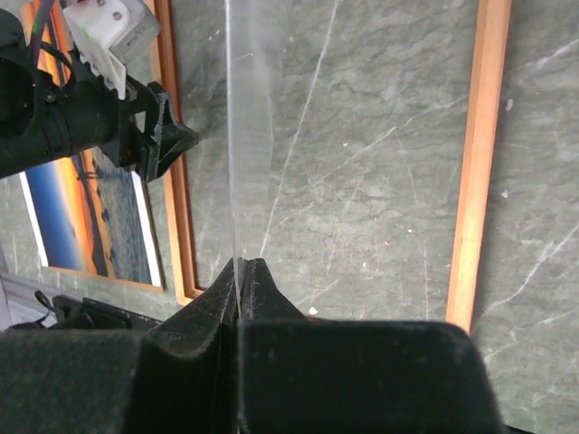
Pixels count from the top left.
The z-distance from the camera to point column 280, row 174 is 40.3 centimeters.
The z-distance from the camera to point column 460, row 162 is 32.4 centimeters.
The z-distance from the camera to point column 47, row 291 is 69.9 centimeters.
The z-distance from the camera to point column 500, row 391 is 35.8 centimeters.
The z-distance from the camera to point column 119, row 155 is 35.0 centimeters.
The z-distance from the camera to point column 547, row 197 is 30.3 centimeters.
